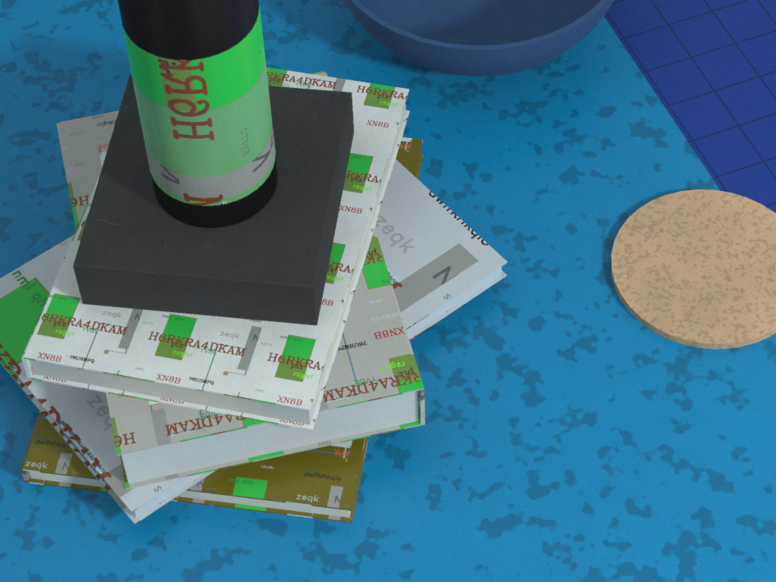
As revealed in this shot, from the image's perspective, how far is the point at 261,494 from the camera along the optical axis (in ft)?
2.689

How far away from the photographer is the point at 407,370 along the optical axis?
2.656ft

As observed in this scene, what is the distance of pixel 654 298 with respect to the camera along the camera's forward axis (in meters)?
0.888

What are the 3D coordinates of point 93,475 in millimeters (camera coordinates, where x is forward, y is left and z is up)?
(828, 130, -81)

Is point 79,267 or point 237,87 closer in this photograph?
point 237,87

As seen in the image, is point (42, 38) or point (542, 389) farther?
point (42, 38)

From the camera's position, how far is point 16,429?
33.75 inches

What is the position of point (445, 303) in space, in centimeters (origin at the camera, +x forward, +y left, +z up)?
(86.7, -2.6, -0.6)

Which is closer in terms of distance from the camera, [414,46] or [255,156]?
[255,156]

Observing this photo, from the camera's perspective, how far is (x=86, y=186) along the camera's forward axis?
878mm

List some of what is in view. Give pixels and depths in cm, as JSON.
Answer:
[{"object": "coaster", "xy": [699, 268], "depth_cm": 89.8}]

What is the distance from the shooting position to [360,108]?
0.881 meters

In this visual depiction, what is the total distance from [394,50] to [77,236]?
0.205 metres

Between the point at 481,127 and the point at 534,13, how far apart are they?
84 mm

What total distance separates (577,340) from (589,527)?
0.101 meters

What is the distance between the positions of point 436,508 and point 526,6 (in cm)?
31.3

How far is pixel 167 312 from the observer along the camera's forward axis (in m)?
0.811

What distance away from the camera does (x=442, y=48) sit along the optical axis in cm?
92.4
